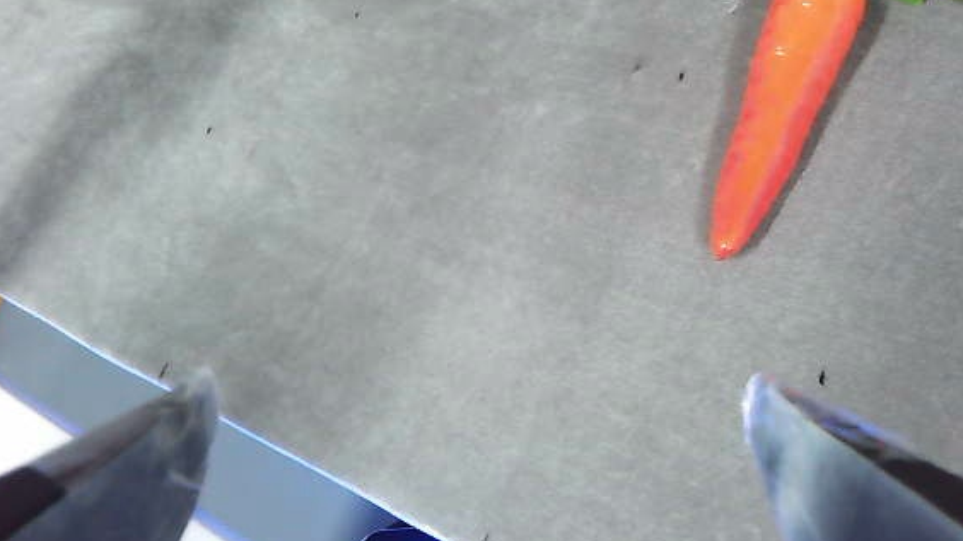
### Operator question: how far should I jog the arm left/right and up/down to center on the carrot near column 818, row 7? In centimeters, please.
right by 14.6, then up by 4.8

### Project the fingertip-to-carrot near column 818, row 7 vector onto the approach axis: how long is it? In centimeters, please. Digits only.
24.1

